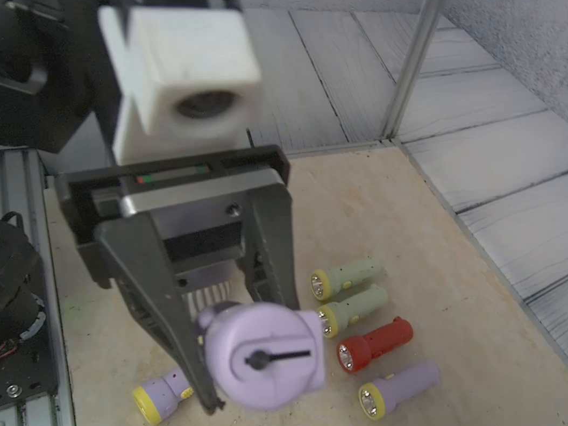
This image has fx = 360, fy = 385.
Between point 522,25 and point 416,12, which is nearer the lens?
point 522,25
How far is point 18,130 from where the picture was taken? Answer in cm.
24.3 centimetres
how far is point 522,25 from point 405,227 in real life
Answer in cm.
37.1 centimetres
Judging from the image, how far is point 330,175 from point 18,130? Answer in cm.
56.9 centimetres
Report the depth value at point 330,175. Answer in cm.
75.5 centimetres
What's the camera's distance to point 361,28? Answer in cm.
72.4 centimetres
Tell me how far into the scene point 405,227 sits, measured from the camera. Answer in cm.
68.3 centimetres
